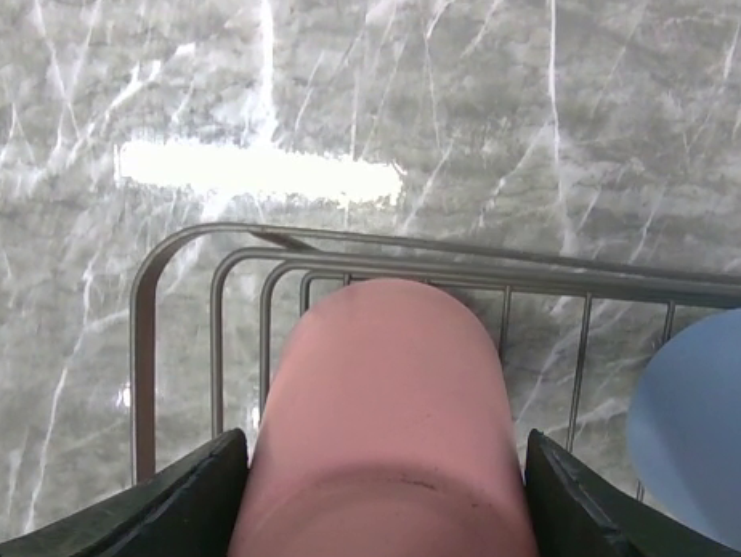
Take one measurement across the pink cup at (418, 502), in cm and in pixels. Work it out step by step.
Physical size ≈ 5.3 cm
Edge pixels: (242, 502), (523, 502)
Size in pixels = 523 - 242 = 281 px
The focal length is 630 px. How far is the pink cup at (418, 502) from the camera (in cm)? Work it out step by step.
Depth = focal length × physical size / size in pixels = 630 × 5.3 / 281 = 11.9 cm
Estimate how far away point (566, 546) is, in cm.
10.6
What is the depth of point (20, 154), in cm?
25.9
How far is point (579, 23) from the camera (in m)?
0.231
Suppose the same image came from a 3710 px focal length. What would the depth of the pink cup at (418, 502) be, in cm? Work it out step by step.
Depth = focal length × physical size / size in pixels = 3710 × 5.3 / 281 = 70.0 cm
